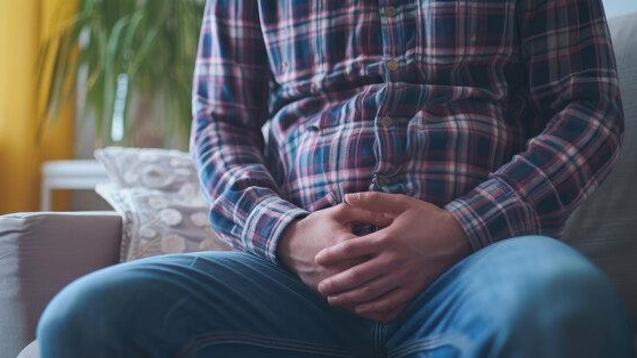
Of the decorative pillow located at (156, 202) and the point at (384, 293), the one in front from the camera's view is the point at (384, 293).
Of the point at (82, 229) and the point at (365, 184), the one in front from the camera's view is the point at (365, 184).
Relative to the camera, the point at (264, 47) sits at a depth of 2.06 m.
